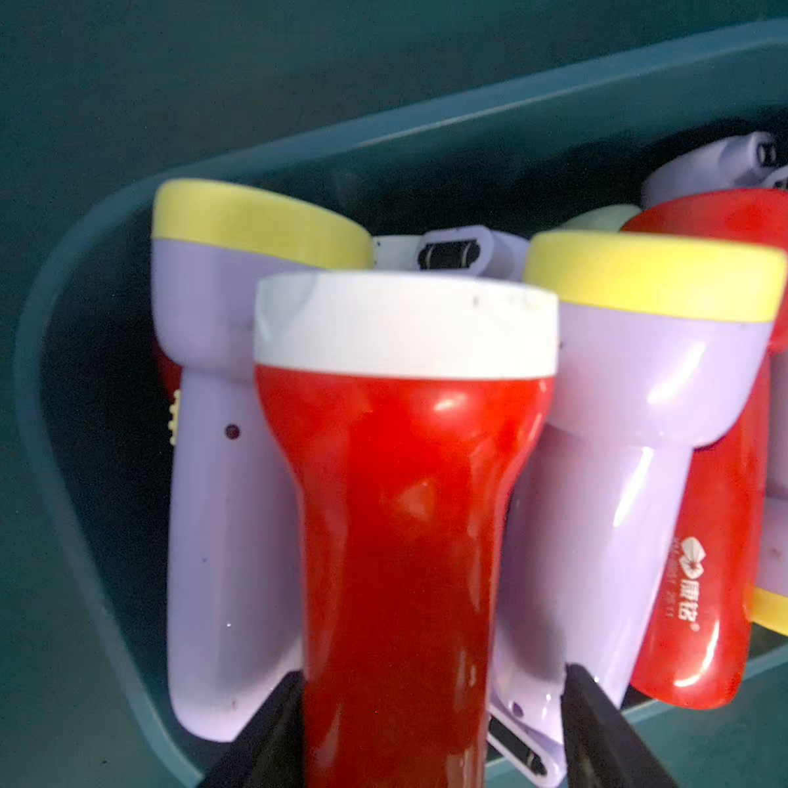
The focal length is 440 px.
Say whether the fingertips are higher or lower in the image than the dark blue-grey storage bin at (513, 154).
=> lower
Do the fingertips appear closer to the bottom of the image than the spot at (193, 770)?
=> no
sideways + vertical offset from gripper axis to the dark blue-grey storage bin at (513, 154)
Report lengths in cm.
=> 2.2 right, 9.2 up
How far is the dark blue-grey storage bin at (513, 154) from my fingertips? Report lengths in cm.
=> 12.3
